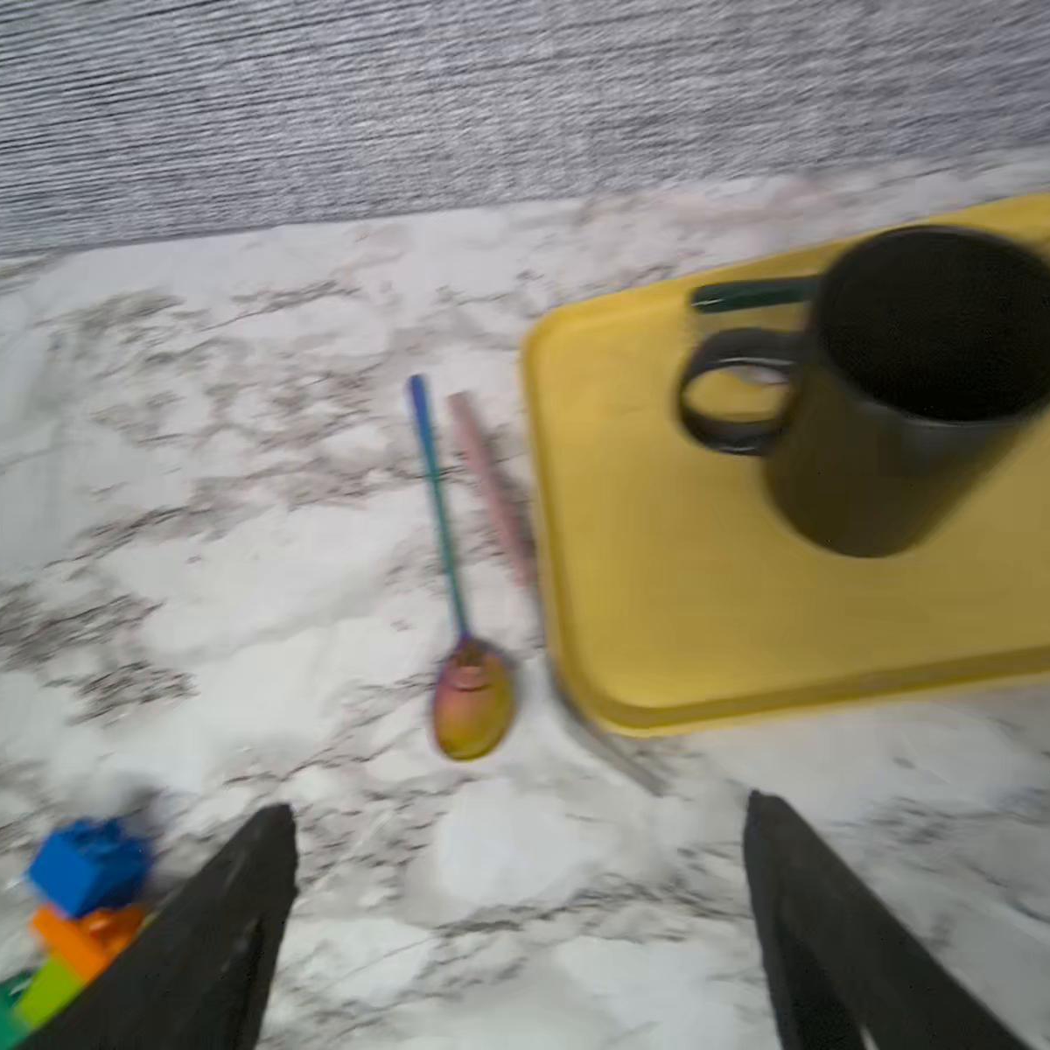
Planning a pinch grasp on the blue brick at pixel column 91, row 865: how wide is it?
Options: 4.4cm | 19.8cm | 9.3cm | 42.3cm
4.4cm
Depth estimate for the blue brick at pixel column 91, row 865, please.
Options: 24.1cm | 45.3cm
24.1cm
